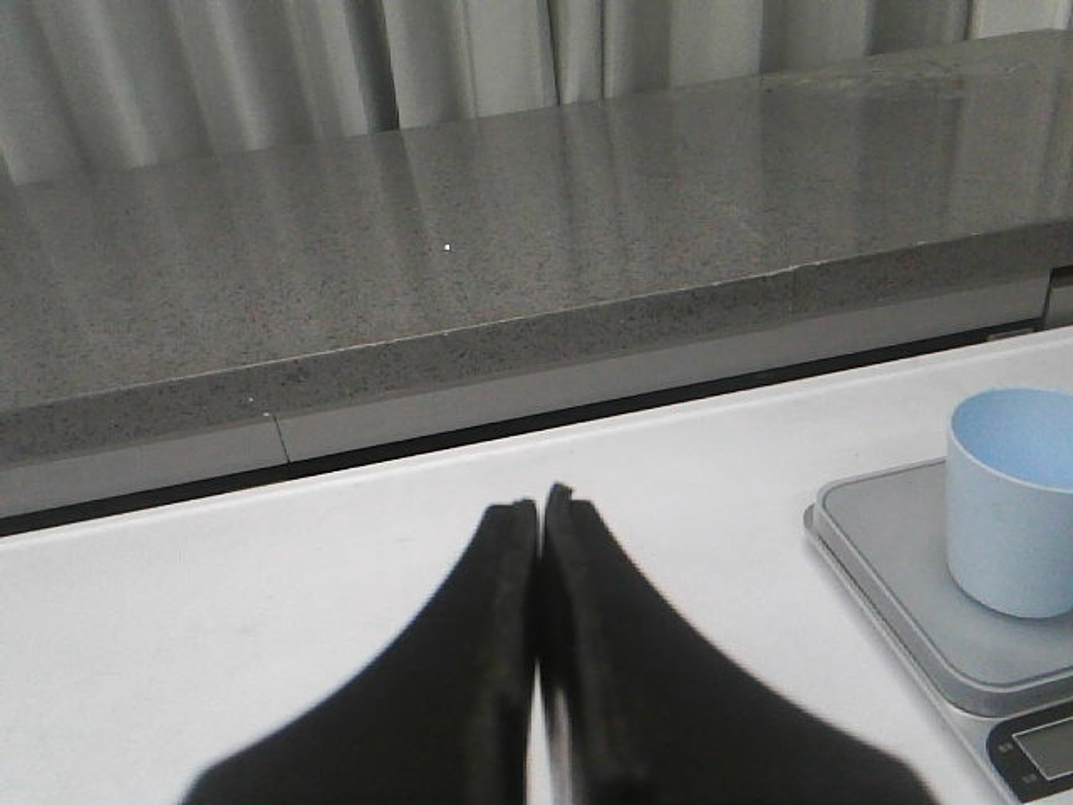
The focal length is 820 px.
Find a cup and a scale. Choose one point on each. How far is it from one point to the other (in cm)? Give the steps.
Cup: pixel (1011, 435), depth ~ 37.8 cm
Scale: pixel (993, 669), depth ~ 35.0 cm
Offset in the image plane ~ 10.0 cm
Depth offset = 37.8 - 35.0 = 2.8 cm
Total distance = sqrt(offset in the image plane**2 + depth offset**2) = sqrt(10.0**2 + 2.8**2) = 10.4 cm
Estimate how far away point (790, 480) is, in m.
0.523
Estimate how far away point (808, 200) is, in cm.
68.3
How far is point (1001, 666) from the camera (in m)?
0.350
